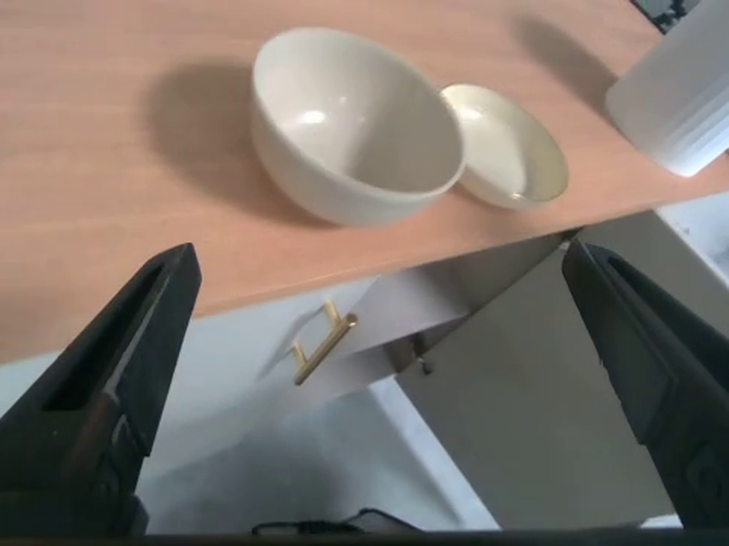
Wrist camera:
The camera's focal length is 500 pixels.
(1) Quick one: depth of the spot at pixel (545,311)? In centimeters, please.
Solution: Roughly 75 cm.
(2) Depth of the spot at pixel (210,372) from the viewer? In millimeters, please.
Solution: That's 420 mm.
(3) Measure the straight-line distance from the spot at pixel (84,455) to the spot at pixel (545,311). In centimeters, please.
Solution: About 75 cm.
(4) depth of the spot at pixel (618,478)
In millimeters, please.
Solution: I'd estimate 747 mm.
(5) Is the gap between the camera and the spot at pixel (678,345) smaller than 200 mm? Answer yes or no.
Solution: yes
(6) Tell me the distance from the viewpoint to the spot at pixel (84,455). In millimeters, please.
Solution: The spot at pixel (84,455) sits about 68 mm away.
